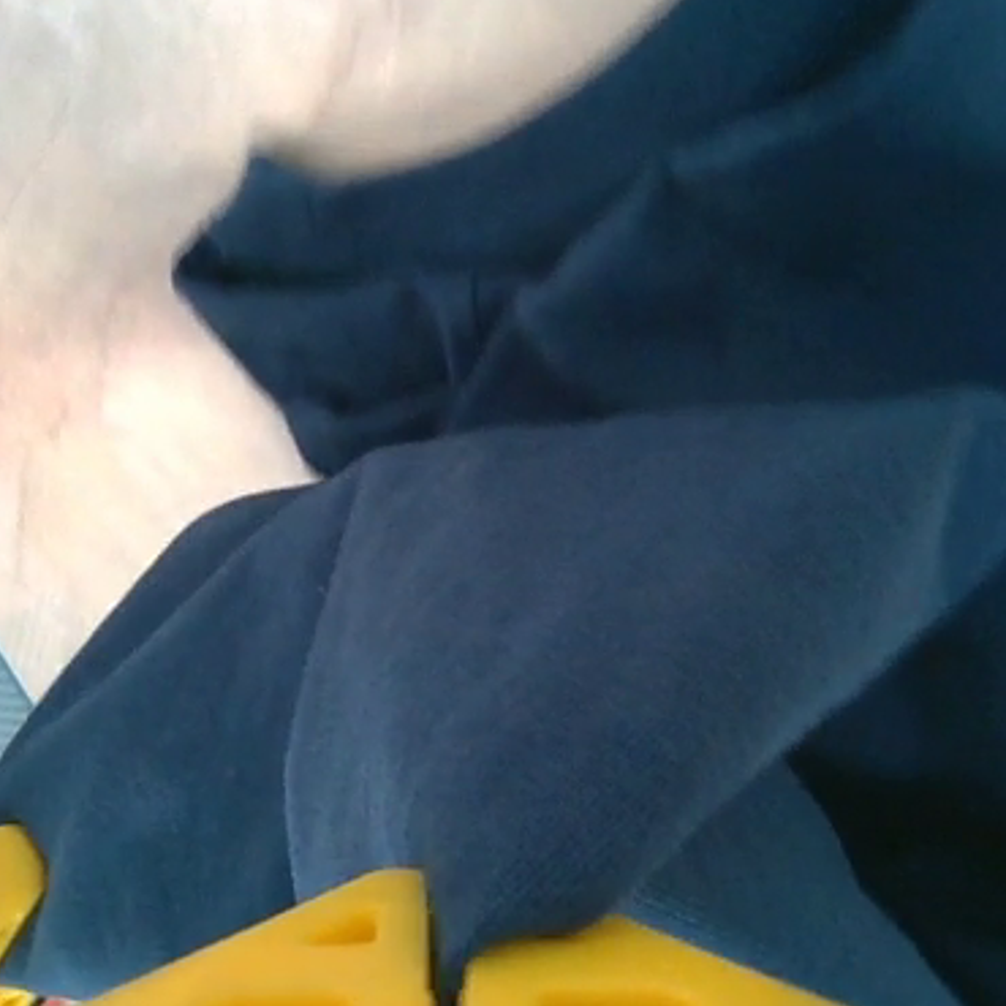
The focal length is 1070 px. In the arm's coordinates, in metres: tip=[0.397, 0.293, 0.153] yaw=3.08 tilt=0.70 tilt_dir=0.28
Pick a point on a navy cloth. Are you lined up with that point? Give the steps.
Navy cloth: at (751, 583)
Going straight down, the gripper lands at: (937, 342)
Error right in the picture ≈ 0.008 m (measured parallel to the ground, though from here the point appears left of the landing spot)
Error up in the picture ≈ 0.018 m (measured parallel to the ground, though from here the point appears below the landing spot)
Picture right, in the arm's axes = (cos(yaw), sin(yaw)) = (cos(3.08), sin(3.08)) = (-0.998, 0.062)
Picture up, in the arm's axes = (-sin(yaw), cos(yaw)) = (-0.062, -0.998)
Move = error right × picture right + error up × picture up = 0.008 × (-0.998, 0.062) + 0.018 × (-0.062, -0.998) = (-0.009, -0.017) m
Goal = tip + move = (0.397, 0.293) + (-0.009, -0.017) = (0.388, 0.276) m
Distance to move = √((-0.009)² + (-0.017)²) = 0.019 m
Lined up (within 0.02 m)? 0.019 < 0.02, so yes
